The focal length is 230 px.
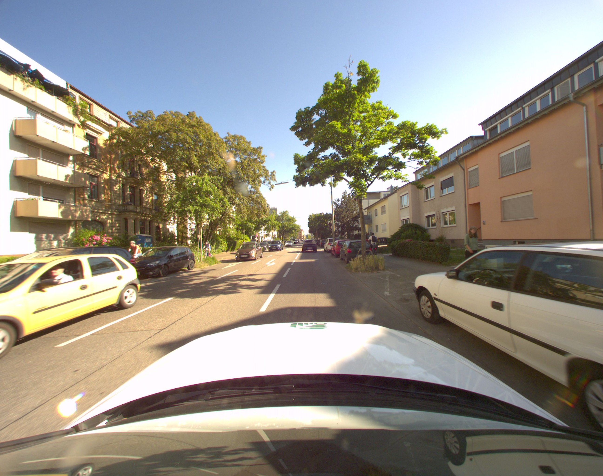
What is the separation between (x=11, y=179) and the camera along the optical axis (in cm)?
1491

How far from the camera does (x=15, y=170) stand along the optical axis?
15.1 metres

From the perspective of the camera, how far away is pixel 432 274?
13.3 feet

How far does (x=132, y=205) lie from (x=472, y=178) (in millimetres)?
32059

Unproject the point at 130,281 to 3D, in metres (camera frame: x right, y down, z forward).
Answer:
(-4.40, 1.12, 5.66)

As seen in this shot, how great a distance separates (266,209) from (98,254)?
24.2 meters

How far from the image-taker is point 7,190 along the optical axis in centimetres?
1469

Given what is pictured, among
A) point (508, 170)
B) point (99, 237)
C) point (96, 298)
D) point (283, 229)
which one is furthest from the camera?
point (283, 229)

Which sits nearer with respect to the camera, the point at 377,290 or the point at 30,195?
the point at 377,290

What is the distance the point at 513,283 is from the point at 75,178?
84.2 ft

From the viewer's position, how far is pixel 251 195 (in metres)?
27.1

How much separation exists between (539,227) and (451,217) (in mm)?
10633

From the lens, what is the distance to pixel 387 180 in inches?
399

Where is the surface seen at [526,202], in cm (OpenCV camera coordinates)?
(1377, -210, 1407)

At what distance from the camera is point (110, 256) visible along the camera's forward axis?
17.6 feet

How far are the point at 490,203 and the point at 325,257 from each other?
42.6 ft

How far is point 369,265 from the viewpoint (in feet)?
34.7

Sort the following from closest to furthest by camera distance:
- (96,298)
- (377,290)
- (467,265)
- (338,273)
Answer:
1. (467,265)
2. (96,298)
3. (377,290)
4. (338,273)

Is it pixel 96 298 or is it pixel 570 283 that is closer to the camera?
pixel 570 283

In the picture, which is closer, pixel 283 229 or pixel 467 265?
pixel 467 265

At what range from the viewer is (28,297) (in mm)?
3602

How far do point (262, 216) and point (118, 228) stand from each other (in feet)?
50.2

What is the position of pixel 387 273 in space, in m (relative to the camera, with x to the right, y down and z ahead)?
(3.41, 1.52, 9.41)
